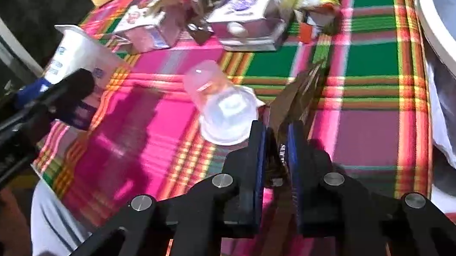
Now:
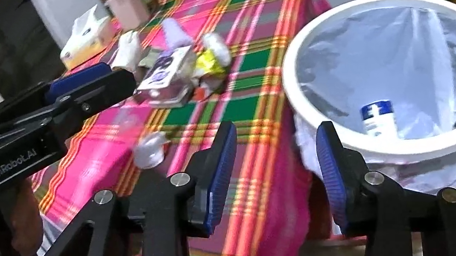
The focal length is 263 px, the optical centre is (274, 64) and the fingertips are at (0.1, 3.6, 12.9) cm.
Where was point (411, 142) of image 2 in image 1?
out of view
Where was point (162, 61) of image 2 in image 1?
out of view
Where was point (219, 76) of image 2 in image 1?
[335, 9]
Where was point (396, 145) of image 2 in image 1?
out of view
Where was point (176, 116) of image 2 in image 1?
[267, 64]
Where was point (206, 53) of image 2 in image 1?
out of view
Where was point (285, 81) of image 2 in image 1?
[424, 26]
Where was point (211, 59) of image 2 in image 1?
out of view
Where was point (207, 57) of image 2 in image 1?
out of view
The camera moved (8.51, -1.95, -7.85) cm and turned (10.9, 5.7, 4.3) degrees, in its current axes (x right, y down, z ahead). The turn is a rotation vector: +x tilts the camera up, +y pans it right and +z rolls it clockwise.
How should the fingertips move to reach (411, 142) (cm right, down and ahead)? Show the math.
In image 1: out of view, so can't triangulate
Depth ≈ 16.5 cm
Right of the camera ≈ 9.9 cm
Down from the camera ≈ 5.6 cm
Offset = (right, down, depth) - fingertips = (9.9, 5.6, 16.5) - (0.1, 3.6, 12.9) = (9.8, 2.0, 3.6) cm
Between the fingers? no
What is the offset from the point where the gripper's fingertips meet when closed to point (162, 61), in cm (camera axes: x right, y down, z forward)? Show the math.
In image 1: out of view, so can't triangulate
Depth ≈ 30.5 cm
Right of the camera ≈ -13.9 cm
Down from the camera ≈ -0.3 cm
Offset = (right, down, depth) - fingertips = (-13.9, -0.3, 30.5) - (0.1, 3.6, 12.9) = (-14.0, -3.9, 17.6) cm
Between the fingers? no
